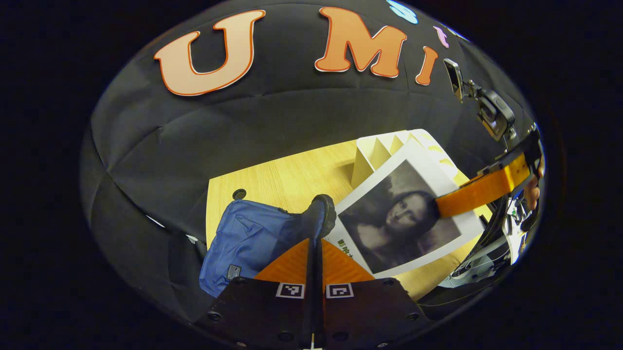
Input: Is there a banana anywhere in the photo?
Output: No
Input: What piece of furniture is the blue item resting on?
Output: A light wooden table
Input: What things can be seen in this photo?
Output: A blue fabric bag, a dark rounded object, a Mona Lisa print, a light wooden organiser, a wooden table, dark fabric, large letters and gripper fingers with square markers.
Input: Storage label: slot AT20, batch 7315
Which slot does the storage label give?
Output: AT20
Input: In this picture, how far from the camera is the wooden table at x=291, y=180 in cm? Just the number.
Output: 59.8
